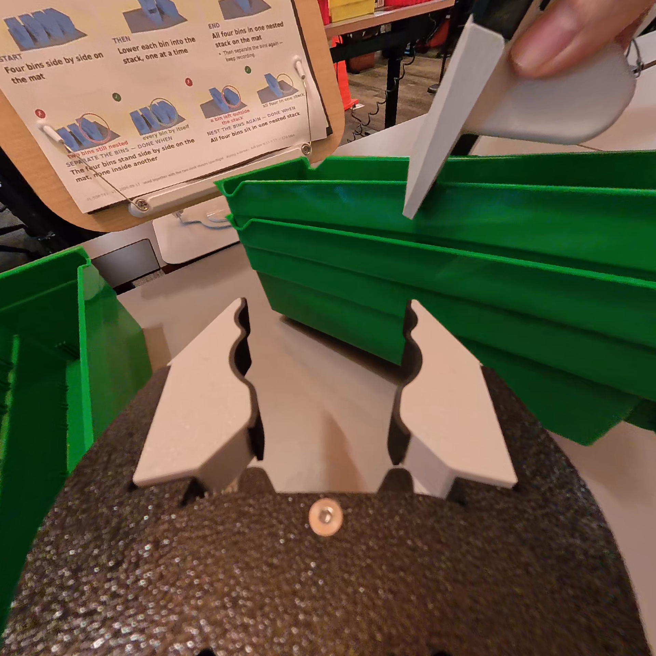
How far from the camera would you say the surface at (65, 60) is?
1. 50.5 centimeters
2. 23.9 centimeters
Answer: 2
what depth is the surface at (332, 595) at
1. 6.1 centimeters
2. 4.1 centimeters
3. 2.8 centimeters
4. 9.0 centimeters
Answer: 2
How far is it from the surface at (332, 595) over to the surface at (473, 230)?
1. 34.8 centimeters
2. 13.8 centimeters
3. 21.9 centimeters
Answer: 2
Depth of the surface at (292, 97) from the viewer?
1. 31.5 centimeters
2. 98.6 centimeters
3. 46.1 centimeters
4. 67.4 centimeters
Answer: 1
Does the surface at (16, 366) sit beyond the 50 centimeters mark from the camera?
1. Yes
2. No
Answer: 2
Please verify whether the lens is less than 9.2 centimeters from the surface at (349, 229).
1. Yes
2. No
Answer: 2
